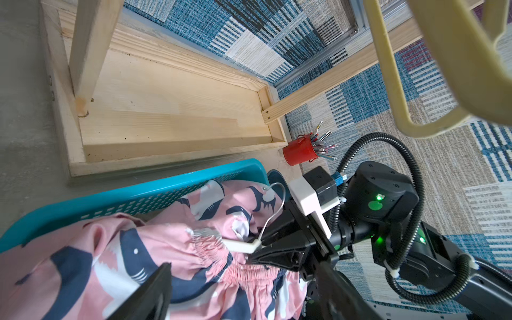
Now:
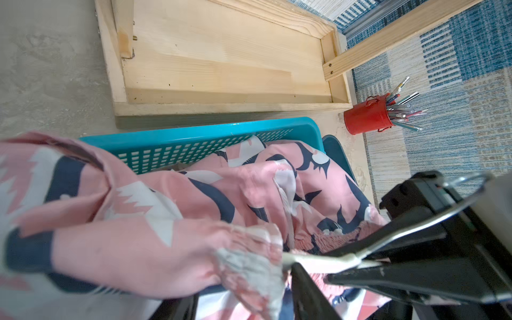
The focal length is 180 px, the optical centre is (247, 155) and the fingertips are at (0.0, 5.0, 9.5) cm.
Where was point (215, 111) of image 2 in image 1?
[173, 160]
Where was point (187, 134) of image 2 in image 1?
[151, 187]
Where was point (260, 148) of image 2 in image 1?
[217, 189]
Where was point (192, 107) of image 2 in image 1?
[151, 159]
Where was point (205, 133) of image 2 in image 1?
[168, 184]
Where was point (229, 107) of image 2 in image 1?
[186, 155]
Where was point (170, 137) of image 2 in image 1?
[136, 192]
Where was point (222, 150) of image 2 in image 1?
[184, 197]
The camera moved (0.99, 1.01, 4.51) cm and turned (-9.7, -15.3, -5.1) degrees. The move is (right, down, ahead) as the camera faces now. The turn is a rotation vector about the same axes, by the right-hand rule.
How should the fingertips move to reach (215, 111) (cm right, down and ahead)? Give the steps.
In image 1: (173, 160)
Lens distortion: small, but non-square pixels can throw off triangulation
Depth ≈ 25.9 cm
Right of the camera ≈ -4.7 cm
Down from the camera ≈ -6.0 cm
From the fingertips = (right, down, depth) - fingertips = (-4.7, -6.0, 25.9) - (0.0, 5.0, 9.5) = (-4.7, -11.0, 16.4) cm
Between the fingers? no
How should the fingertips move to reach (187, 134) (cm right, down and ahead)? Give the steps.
In image 1: (151, 187)
Lens distortion: small
With the camera's turn undone = (151, 187) rotated by (9.7, 15.3, 5.1) degrees = (206, 149)
Parallax in x = 206 - 187 = 19 px
Pixels from centre = 206 - 247 = -41 px
Depth = (focal length × move right - pixels from centre × move ahead) / parallax = (180 × 0.99 - (-41) × 4.51) / 19 = (178.2 - (-184.91)) / 19 = 363.11 / 19 = 19.1 cm
Right of the camera = (x - centre x) × depth / focal length = (187 - 247) × 19.1 / 180 = -6.4 cm
Down from the camera = (y - centre y) × depth / focal length = (134 - 155) × 19.1 / 180 = -2.2 cm
From the fingertips = (right, down, depth) - fingertips = (-6.4, -2.2, 19.1) - (0.0, 5.0, 9.5) = (-6.4, -7.2, 9.6) cm
Between the fingers? no
